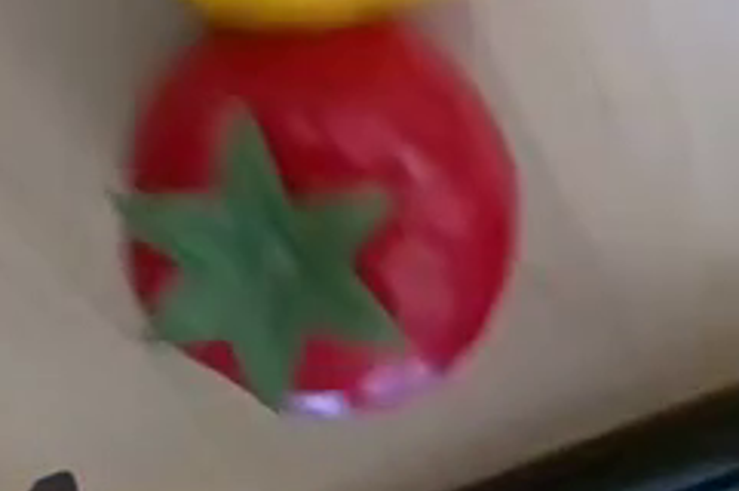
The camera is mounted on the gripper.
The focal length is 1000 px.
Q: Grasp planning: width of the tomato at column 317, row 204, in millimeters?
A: approximately 61 mm
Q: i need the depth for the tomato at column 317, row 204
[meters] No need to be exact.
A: approximately 0.14 m
